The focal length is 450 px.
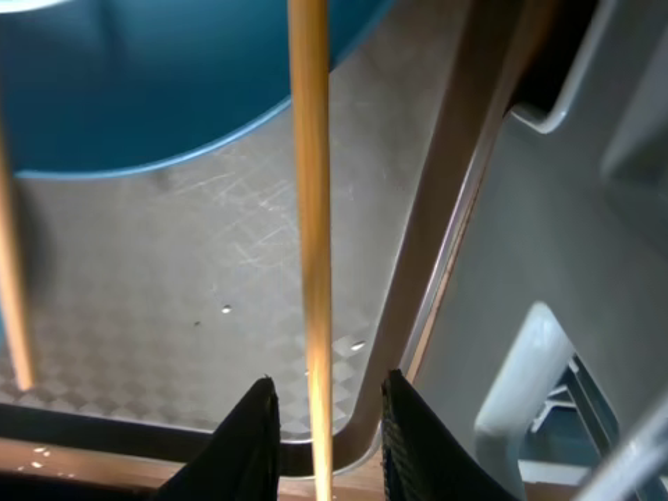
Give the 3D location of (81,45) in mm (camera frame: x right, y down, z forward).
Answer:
(-76, -62, 133)

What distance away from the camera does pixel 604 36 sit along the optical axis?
4.01 inches

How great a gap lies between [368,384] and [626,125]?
165 mm

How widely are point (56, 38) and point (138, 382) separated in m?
0.169

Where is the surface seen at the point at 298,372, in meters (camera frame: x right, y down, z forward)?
(-0.018, 0.060, 0.224)

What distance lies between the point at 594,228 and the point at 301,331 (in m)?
0.137

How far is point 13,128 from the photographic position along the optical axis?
0.385ft

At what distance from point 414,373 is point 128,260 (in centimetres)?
13.7

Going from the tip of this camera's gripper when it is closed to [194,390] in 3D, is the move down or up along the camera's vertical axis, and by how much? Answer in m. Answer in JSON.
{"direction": "down", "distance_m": 0.040}

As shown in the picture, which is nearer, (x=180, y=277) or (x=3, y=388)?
(x=180, y=277)

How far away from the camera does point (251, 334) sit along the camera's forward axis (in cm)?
21.1

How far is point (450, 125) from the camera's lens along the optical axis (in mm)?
149

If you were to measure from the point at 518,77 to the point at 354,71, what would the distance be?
1.95 inches

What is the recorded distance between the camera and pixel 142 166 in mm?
109

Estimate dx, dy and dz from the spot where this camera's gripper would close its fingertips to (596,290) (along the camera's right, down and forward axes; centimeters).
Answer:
(6.0, -2.6, 0.4)

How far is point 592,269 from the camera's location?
0.101 m

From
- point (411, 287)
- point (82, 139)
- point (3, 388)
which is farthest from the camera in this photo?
point (3, 388)

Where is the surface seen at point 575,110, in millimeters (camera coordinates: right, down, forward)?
(58, -34, 110)

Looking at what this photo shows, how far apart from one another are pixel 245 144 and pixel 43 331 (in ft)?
0.484

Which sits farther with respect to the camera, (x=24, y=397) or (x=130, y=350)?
(x=24, y=397)

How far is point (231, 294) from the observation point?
19.7 cm

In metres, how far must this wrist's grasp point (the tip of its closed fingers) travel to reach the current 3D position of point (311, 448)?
0.177

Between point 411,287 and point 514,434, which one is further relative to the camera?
point 411,287

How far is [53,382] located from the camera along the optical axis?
0.238 metres

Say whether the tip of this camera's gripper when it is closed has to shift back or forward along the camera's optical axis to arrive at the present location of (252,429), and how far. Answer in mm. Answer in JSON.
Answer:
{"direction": "back", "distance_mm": 22}

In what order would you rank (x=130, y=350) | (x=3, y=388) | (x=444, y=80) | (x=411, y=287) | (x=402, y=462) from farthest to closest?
(x=3, y=388)
(x=130, y=350)
(x=411, y=287)
(x=444, y=80)
(x=402, y=462)

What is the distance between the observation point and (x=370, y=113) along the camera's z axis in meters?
0.150
